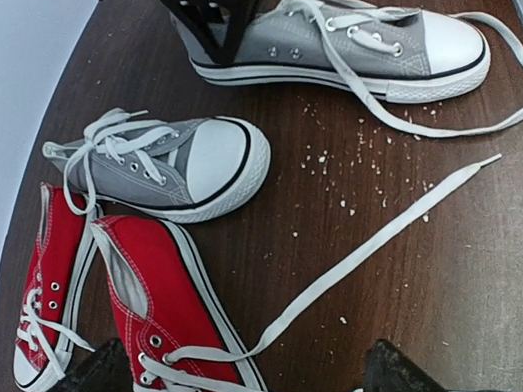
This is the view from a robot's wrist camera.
Q1. With x counting up from the image's left edge, would assigning the red sneaker near (x=65, y=245)'s x to the grey shoe near (x=185, y=171) by mistake give an x that is too small or too large?
A) too large B) too small
A1. B

Q2. Would pushing the red sneaker near (x=65, y=245) toward the gripper mean moving it rightward in the camera's view?
A) yes B) no
A2. A

